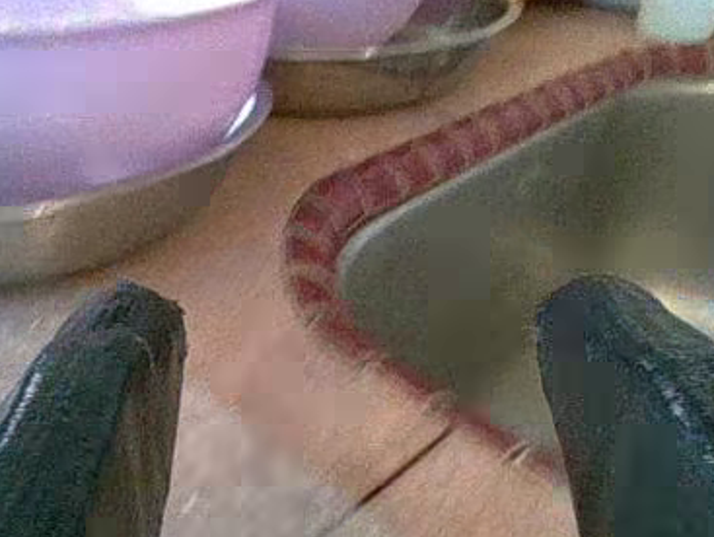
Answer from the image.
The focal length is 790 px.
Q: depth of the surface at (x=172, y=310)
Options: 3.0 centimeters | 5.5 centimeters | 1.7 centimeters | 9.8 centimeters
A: 9.8 centimeters
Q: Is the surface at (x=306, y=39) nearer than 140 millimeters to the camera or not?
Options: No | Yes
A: No
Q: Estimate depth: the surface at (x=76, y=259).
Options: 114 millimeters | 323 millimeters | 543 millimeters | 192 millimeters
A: 192 millimeters
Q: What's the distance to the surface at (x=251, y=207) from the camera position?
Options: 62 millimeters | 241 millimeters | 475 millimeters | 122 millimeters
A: 241 millimeters
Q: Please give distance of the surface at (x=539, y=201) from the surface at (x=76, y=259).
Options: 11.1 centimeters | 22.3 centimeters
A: 22.3 centimeters
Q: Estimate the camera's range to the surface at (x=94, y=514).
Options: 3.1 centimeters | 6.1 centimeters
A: 6.1 centimeters
